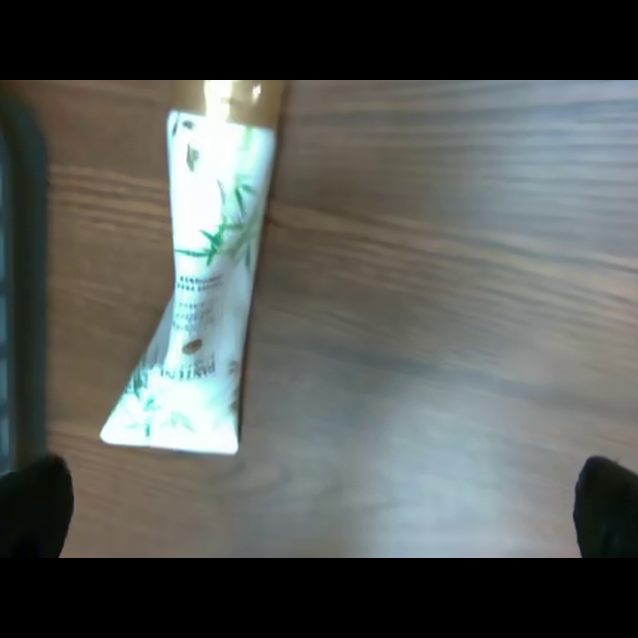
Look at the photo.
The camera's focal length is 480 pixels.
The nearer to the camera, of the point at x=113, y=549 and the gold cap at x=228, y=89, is the gold cap at x=228, y=89.
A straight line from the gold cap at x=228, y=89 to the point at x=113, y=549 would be 32.5 centimeters long.
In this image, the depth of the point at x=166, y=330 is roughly 23.9 centimeters.
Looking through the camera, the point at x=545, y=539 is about 27.4 centimeters away.
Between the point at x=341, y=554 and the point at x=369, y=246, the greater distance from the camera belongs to the point at x=341, y=554.
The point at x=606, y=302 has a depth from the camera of 22.8 centimeters.
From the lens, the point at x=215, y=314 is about 23.3 centimeters away.
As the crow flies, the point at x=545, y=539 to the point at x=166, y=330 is 24.1 centimeters.
